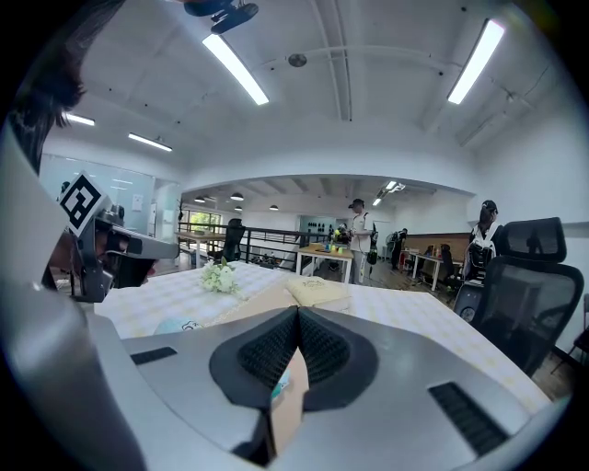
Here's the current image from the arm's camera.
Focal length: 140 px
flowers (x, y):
(218, 275)
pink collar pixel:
Pink collar not found.
